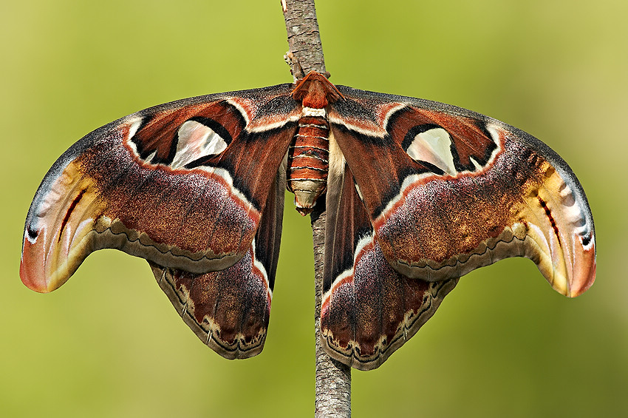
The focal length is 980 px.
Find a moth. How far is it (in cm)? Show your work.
Position in the image: (317, 152)
Opposite edges: (33, 205), (587, 209)
Apparent span = √((587 − 33)² + (209 − 205)²) = 554 px
True span ≈ 21.0 cm
Depth = focal length × true span ÷ apparent span = 980 × 21.0 ÷ 554 = 37.1 cm
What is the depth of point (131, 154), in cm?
36.0
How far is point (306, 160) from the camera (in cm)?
37.5
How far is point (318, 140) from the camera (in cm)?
37.6
